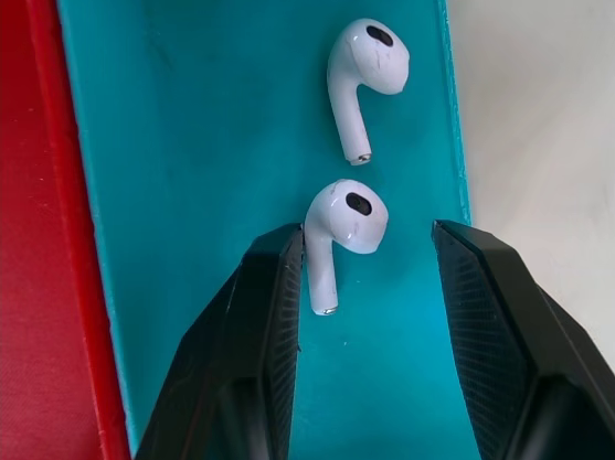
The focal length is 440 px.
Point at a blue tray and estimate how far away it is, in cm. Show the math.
Pixel: (194, 96)
Endpoints: (94, 218), (464, 177)
Size in pixels = √((464 − 94)² + (218 − 177)²) = 372 px
True size ≈ 9.4 cm
Depth = focal length × true size ÷ size in pixels = 440 × 9.4 ÷ 372 = 11.1 cm
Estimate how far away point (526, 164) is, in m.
0.141
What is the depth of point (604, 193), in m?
0.144
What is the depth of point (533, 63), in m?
0.138
